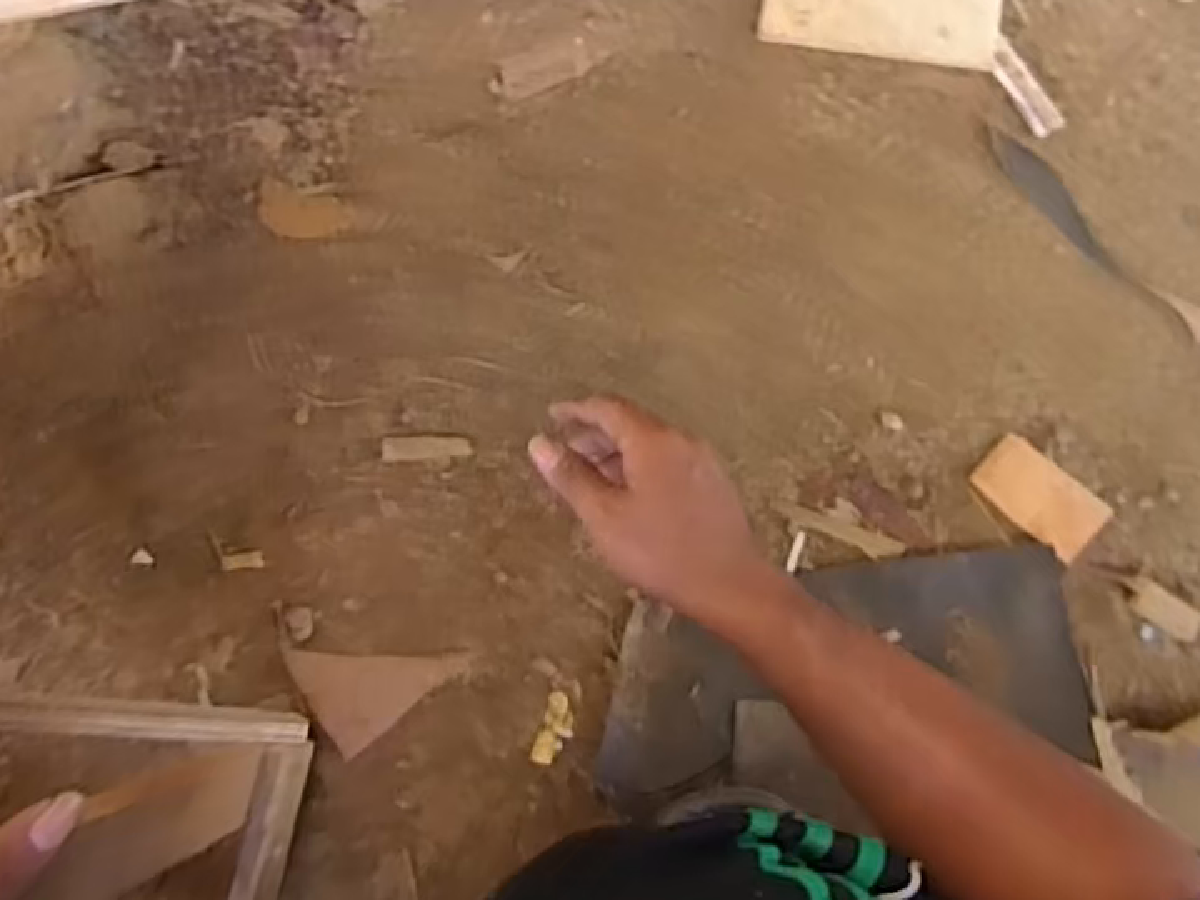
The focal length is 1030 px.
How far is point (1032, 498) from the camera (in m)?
0.747
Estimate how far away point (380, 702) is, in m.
0.791
